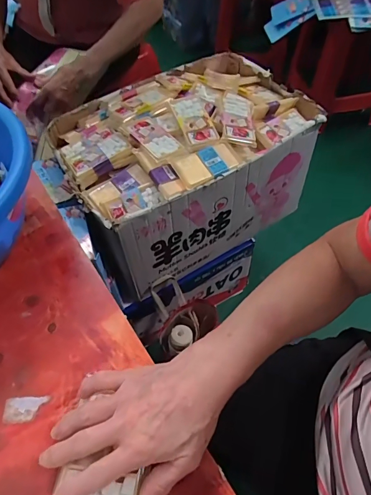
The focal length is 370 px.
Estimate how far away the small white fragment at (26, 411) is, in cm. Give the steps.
Endpoints: (5, 402), (48, 401)
Actual size ≈ 4.3 cm
Apparent size = √((48 − 5)² + (402 − 401)²) = 43 px
Distance = focal length × actual size / apparent size = 370 × 4.3 / 43 = 37.0 cm
